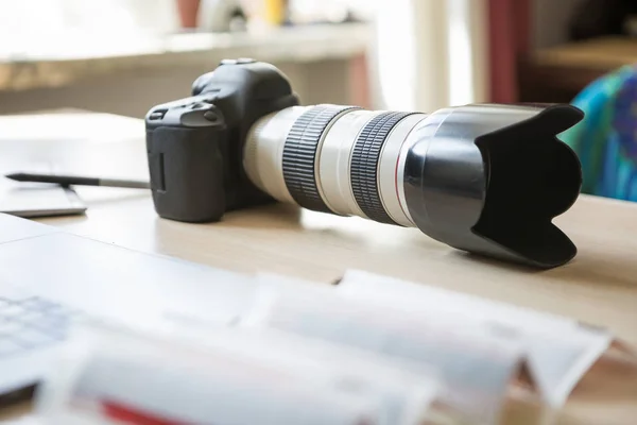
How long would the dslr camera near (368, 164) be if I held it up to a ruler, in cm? The overall length of the dslr camera near (368, 164) works out to 35.8 cm.
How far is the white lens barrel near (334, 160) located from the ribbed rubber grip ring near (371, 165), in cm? The white lens barrel near (334, 160) and the ribbed rubber grip ring near (371, 165) are 4.7 cm apart.
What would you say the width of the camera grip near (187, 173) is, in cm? The estimated width of the camera grip near (187, 173) is 6.5 cm.
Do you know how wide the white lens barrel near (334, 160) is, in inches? The span of the white lens barrel near (334, 160) from edge to edge is 3.5 in.
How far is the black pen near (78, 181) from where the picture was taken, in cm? The camera sees the black pen near (78, 181) at a depth of 128.0 cm.
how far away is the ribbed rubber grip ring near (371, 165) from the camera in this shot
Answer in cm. Looking through the camera, the ribbed rubber grip ring near (371, 165) is about 109.2 cm away.
